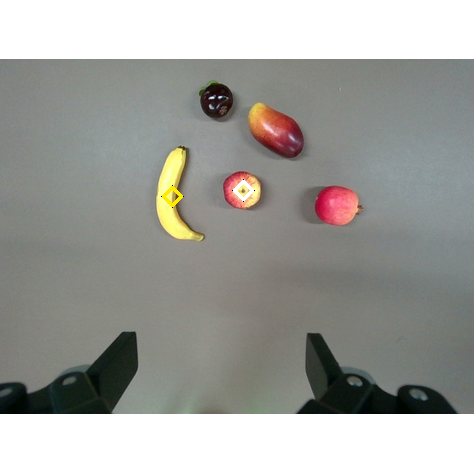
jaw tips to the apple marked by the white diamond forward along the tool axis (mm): 379
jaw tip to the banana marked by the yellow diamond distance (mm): 450
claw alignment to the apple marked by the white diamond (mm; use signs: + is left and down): (-17, -121)
